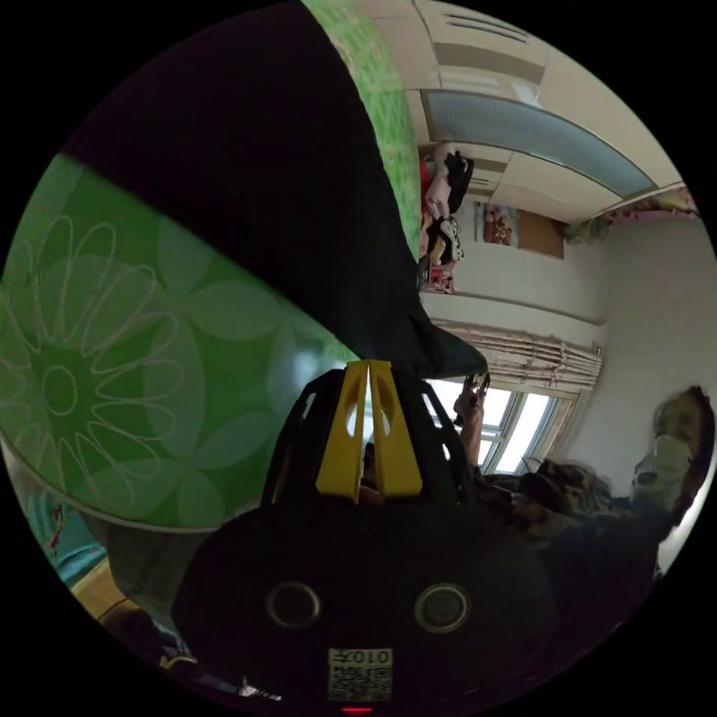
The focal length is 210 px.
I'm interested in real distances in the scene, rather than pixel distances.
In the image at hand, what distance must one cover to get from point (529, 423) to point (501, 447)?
679 mm

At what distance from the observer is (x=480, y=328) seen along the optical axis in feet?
8.188

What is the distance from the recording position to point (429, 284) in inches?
101.24

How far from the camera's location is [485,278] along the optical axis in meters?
2.399

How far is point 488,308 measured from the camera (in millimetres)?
2438

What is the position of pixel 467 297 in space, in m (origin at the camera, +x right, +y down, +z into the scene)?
(1.415, -0.911, 2.491)

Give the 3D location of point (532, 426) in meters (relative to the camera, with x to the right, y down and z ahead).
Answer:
(3.165, 1.103, 3.024)

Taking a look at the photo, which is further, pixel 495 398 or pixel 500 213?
pixel 495 398

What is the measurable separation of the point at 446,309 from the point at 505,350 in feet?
3.091

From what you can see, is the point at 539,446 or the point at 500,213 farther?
the point at 539,446

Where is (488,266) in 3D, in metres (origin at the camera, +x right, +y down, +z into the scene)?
(1.718, -1.346, 2.330)

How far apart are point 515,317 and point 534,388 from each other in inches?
41.97

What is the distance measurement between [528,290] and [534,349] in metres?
0.822

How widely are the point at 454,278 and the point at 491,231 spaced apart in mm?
877

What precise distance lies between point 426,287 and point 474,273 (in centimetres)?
71.8

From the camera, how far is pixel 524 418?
9.952 feet

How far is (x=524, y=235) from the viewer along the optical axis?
6.469 feet

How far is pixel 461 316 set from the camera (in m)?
2.578

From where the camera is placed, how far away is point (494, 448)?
337.8 cm

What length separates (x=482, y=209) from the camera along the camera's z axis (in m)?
2.046
